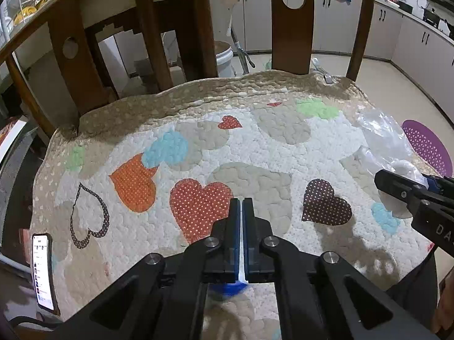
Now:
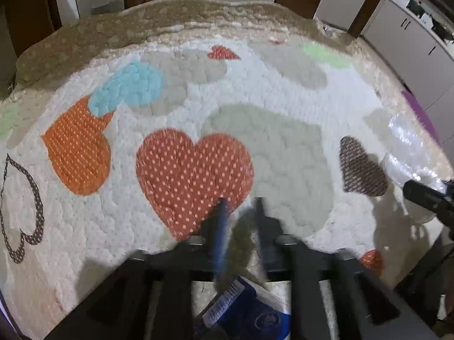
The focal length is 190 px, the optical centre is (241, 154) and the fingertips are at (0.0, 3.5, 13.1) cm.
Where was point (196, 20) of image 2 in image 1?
[212, 94]
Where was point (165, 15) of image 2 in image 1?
[188, 94]
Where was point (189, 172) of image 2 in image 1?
[198, 203]
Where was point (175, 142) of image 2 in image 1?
[192, 186]
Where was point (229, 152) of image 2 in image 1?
[221, 193]
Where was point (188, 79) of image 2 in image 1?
[203, 146]
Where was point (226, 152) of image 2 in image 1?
[219, 193]
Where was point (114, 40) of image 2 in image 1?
[155, 112]
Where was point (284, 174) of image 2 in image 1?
[255, 207]
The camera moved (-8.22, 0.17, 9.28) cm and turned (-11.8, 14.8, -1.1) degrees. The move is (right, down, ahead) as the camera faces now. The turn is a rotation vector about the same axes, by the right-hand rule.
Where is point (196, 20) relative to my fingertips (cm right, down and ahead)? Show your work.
In image 1: (212, 94)
Lens distortion: too large to triangulate
Estimated depth ≈ 22.5 cm
Right of the camera ≈ -6.6 cm
Down from the camera ≈ -20.0 cm
Offset = (right, down, depth) − fingertips = (-6.6, -20.0, 22.5) − (0.0, 3.5, 13.1) = (-6.6, -23.5, 9.4) cm
Between the fingers? no
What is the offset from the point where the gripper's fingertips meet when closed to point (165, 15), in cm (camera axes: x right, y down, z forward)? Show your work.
In image 1: (188, 94)
Lens distortion: too large to triangulate
Estimated depth ≈ 19.4 cm
Right of the camera ≈ -10.4 cm
Down from the camera ≈ -19.2 cm
Offset = (right, down, depth) − fingertips = (-10.4, -19.2, 19.4) − (0.0, 3.5, 13.1) = (-10.4, -22.7, 6.3) cm
Between the fingers? no
